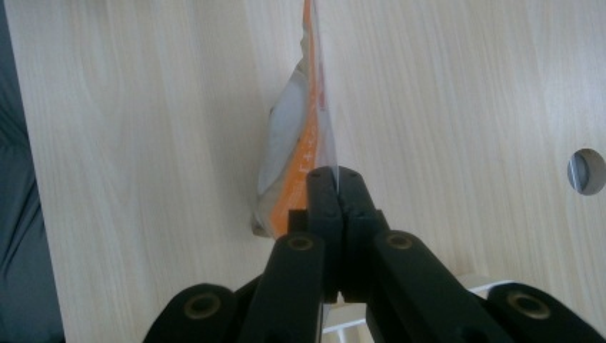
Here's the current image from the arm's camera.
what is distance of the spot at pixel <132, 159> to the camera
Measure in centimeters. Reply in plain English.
The distance from the camera to the spot at pixel <132, 159> is 25.9 centimeters.

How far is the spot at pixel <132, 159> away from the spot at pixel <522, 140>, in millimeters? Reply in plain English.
In the real scene, the spot at pixel <132, 159> and the spot at pixel <522, 140> are separated by 371 millimeters, point to point.

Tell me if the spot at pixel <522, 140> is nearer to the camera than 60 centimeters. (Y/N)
Y

